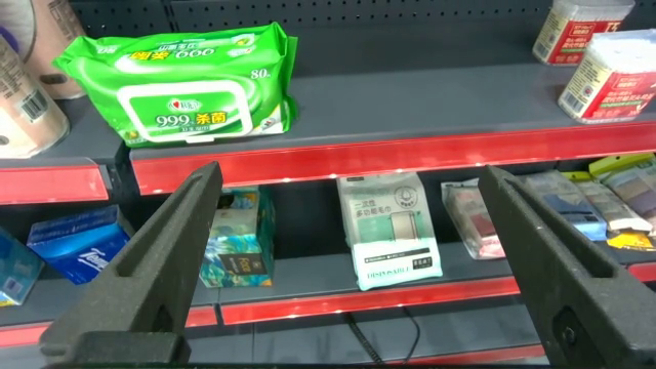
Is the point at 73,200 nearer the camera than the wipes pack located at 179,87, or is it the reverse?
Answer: wipes pack located at 179,87
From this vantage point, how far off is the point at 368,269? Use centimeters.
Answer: 67.0
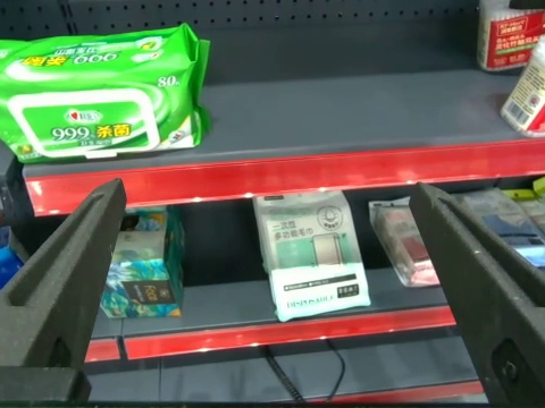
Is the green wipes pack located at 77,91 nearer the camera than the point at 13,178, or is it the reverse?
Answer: green wipes pack located at 77,91
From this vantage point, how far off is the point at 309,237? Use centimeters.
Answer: 69.8
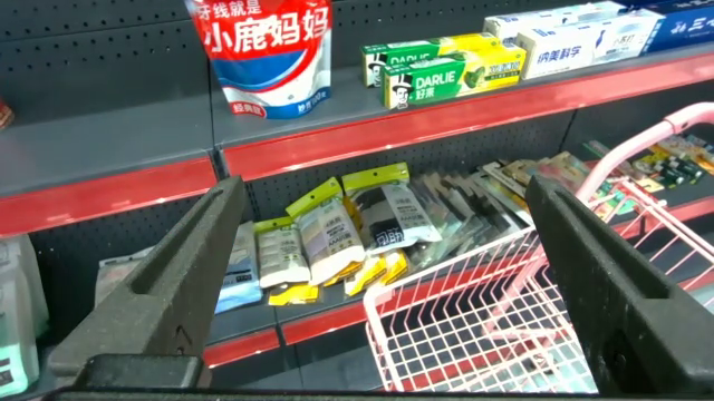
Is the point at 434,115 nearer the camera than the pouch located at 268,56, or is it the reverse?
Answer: pouch located at 268,56
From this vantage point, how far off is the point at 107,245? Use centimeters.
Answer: 80.0
